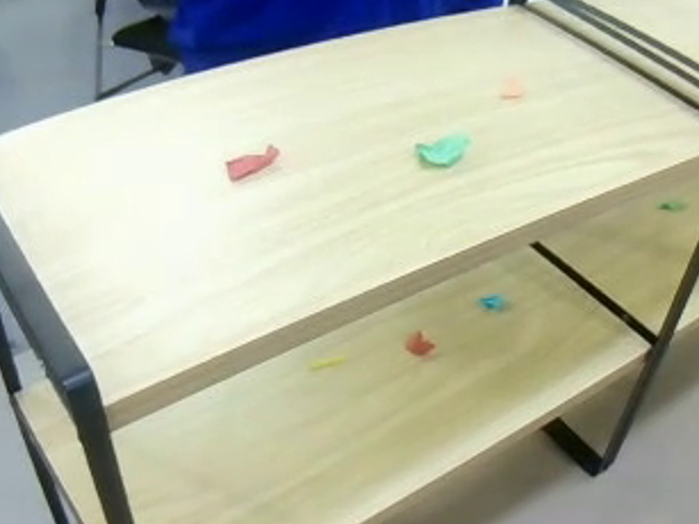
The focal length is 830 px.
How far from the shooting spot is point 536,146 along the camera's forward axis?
0.424 m

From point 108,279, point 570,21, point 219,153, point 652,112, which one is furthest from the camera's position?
point 570,21

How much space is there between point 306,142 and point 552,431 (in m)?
0.419

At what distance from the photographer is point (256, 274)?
1.093 feet

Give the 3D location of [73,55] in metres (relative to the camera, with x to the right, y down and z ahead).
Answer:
(-1.015, -0.783, 2.900)

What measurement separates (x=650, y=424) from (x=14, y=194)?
0.594 m

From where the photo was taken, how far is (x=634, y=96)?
482 mm

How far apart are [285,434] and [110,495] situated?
213 mm

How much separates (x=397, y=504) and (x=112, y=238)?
235mm

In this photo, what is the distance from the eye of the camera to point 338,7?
2.649 ft

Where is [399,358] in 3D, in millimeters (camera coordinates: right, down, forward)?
(34, 65, 555)

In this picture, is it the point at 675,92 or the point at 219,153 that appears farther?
the point at 675,92

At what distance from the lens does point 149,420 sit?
503 mm

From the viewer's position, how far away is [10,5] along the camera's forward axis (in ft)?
10.835

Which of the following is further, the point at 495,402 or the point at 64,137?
the point at 495,402

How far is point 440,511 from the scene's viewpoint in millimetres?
645

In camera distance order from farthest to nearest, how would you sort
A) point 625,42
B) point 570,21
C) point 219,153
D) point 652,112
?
point 570,21
point 625,42
point 652,112
point 219,153

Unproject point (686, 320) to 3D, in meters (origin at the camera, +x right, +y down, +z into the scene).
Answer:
(0.261, 0.040, 0.604)

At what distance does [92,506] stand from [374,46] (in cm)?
32.0

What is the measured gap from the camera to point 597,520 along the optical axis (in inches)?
25.30

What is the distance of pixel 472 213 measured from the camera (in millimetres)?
375

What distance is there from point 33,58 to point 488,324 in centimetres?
276.6

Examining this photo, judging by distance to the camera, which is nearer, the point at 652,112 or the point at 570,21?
the point at 652,112
